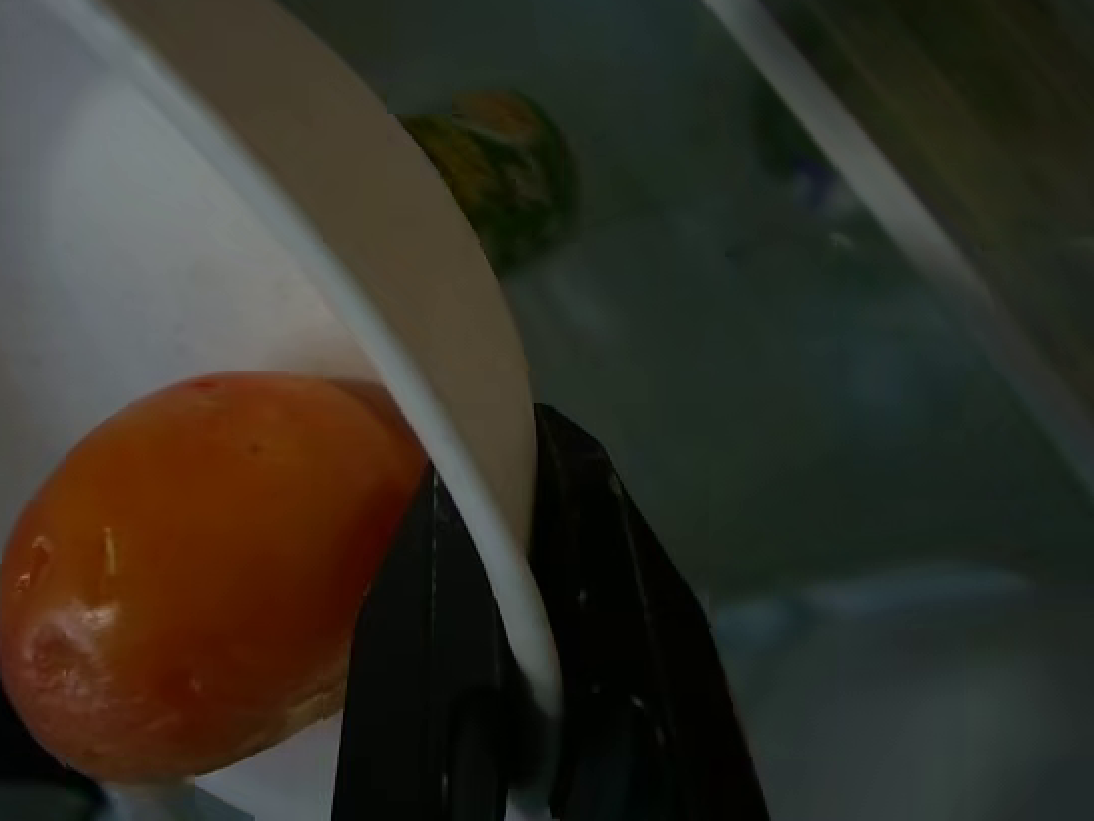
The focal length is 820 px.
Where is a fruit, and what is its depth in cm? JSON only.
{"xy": [191, 565], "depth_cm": 9.1}
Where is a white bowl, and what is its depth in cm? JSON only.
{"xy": [101, 183], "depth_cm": 13.4}
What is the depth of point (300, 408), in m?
0.104
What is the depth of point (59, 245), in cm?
14.7
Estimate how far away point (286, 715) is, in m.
0.099
